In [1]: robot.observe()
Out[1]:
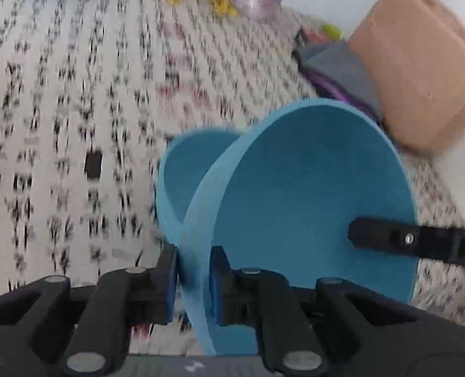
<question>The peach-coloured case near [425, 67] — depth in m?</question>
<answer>0.588</answer>
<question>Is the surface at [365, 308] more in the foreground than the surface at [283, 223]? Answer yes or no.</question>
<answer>Yes.</answer>
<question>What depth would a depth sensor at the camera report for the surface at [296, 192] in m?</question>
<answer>0.206</answer>
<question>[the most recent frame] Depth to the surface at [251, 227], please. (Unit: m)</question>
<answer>0.196</answer>
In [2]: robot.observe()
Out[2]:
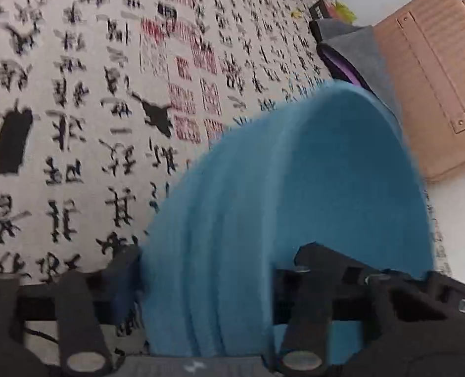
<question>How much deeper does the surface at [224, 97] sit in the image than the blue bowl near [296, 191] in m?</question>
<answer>0.101</answer>
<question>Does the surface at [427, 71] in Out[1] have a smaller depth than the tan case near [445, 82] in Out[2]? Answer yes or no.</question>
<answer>No.</answer>
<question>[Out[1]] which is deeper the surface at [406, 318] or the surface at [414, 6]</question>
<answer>surface at [414, 6]</answer>
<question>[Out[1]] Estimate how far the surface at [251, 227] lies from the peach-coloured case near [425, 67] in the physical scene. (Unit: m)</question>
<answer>0.575</answer>
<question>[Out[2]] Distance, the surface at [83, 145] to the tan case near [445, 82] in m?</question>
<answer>0.547</answer>
